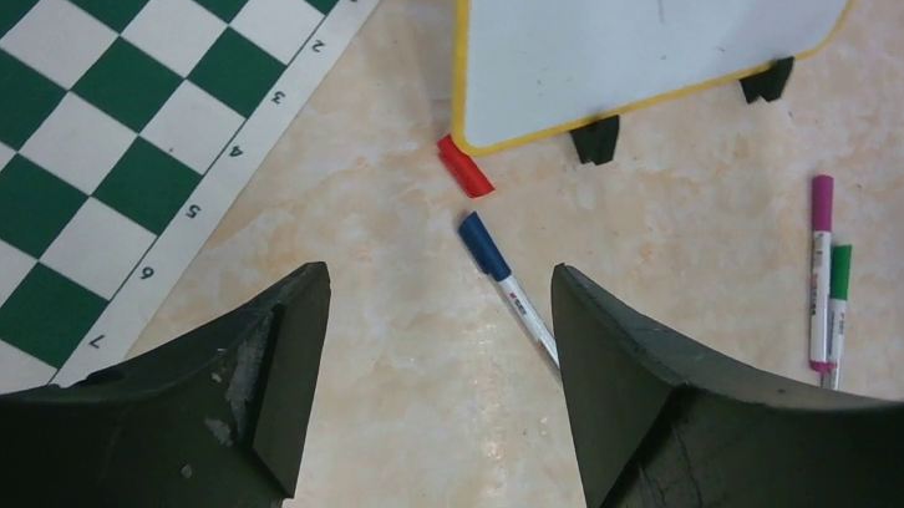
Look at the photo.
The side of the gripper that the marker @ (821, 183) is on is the right.
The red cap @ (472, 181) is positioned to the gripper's right.
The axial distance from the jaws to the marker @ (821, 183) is 19 centimeters.
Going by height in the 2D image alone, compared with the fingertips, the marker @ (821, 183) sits higher.
